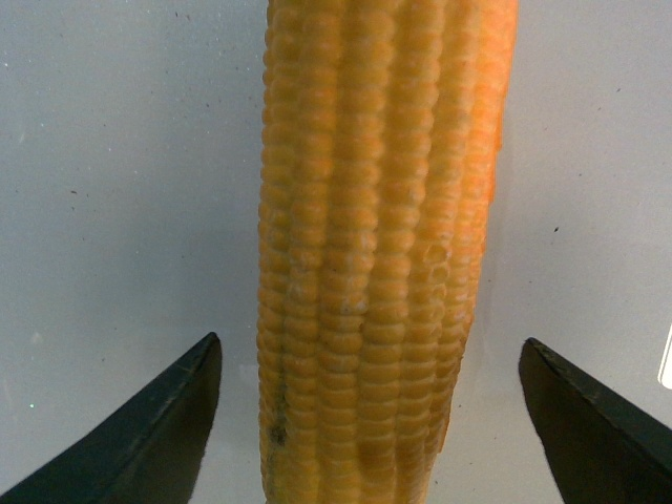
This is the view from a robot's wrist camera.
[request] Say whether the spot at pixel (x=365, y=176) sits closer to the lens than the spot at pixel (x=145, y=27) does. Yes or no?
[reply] yes
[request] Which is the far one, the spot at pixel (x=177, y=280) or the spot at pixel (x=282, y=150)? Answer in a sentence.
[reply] The spot at pixel (x=177, y=280) sits farther back.
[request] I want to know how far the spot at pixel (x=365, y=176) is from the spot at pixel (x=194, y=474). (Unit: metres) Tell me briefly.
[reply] approx 0.07 metres
